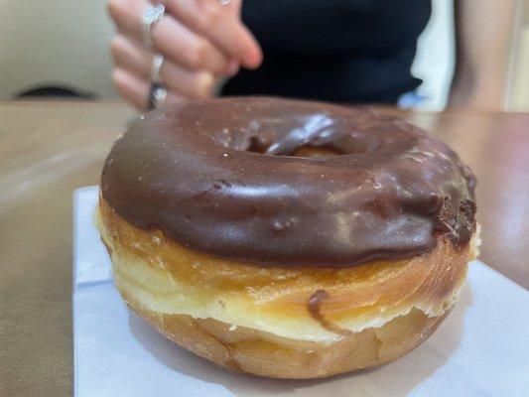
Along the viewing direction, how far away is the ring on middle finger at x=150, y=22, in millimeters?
approximately 409 millimeters
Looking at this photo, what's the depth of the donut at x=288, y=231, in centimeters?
approximately 24 centimeters
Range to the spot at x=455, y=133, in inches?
approximately 18 inches
